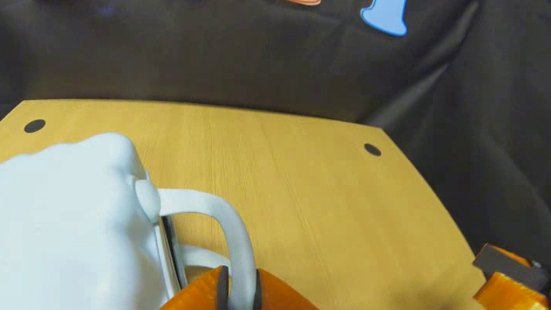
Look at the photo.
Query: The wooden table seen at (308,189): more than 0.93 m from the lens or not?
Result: No
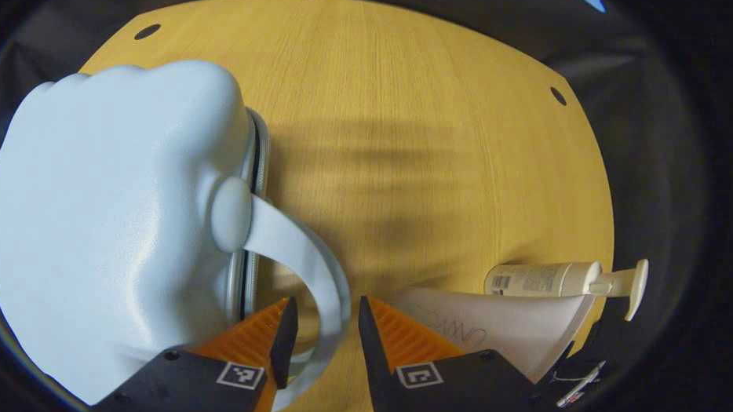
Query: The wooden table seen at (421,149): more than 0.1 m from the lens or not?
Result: Yes
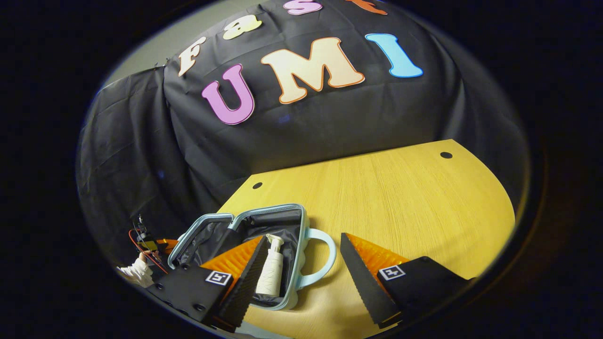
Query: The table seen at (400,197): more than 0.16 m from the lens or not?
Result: Yes
